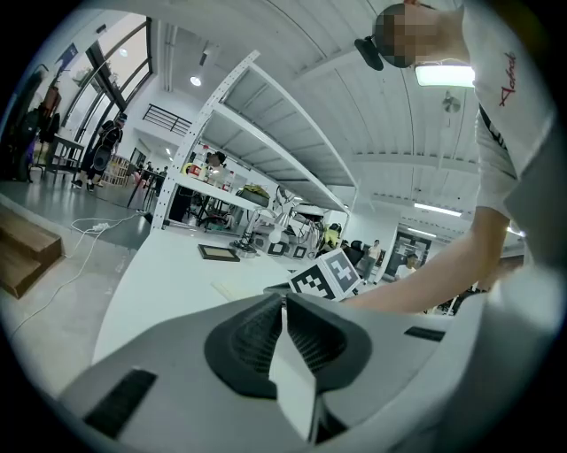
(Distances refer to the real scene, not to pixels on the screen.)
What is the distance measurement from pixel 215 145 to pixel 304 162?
43.43 inches

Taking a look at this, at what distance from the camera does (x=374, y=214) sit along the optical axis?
431.1 cm

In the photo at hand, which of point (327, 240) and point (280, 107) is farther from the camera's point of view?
point (327, 240)

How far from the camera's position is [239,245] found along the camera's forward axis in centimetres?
63.7

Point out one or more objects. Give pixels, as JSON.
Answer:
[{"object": "table", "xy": [160, 284]}]

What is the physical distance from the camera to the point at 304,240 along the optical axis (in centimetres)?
146.5

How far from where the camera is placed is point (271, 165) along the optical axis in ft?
3.731

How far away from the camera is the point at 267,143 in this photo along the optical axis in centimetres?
74.2

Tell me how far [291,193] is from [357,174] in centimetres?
225.1

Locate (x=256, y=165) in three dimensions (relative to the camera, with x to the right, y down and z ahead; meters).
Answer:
(-0.246, -0.590, 1.262)

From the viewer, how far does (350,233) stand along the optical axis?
4767mm

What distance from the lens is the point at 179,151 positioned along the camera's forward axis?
18.80 inches

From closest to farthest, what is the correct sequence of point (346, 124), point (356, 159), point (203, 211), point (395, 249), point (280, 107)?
point (280, 107) < point (346, 124) < point (356, 159) < point (203, 211) < point (395, 249)

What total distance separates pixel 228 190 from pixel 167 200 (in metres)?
0.607

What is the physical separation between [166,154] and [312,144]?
19.571 feet

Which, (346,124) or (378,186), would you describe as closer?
(346,124)

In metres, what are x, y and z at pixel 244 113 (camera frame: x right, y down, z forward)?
(-0.346, -1.059, 1.045)

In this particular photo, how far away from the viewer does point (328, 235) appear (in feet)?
4.734
